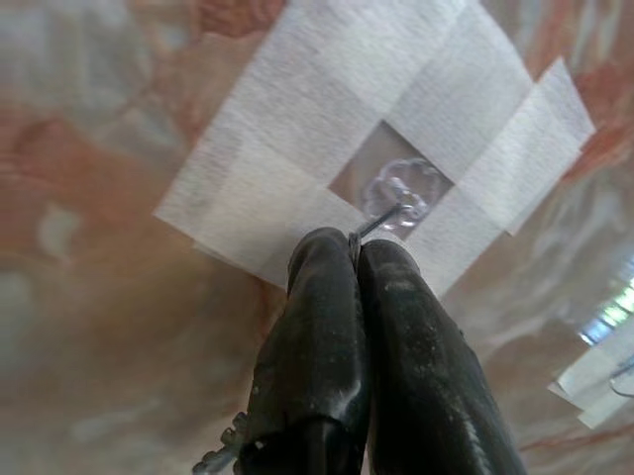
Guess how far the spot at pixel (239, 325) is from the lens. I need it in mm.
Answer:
The depth is 120 millimetres.
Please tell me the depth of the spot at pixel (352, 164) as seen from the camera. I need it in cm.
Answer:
That's 10.6 centimetres.
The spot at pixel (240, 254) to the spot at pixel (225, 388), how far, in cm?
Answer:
5.4 centimetres or so.
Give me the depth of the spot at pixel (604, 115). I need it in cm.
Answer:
Its depth is about 12.1 centimetres.
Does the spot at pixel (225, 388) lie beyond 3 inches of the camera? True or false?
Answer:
True.
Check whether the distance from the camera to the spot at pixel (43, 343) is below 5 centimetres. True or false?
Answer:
False.
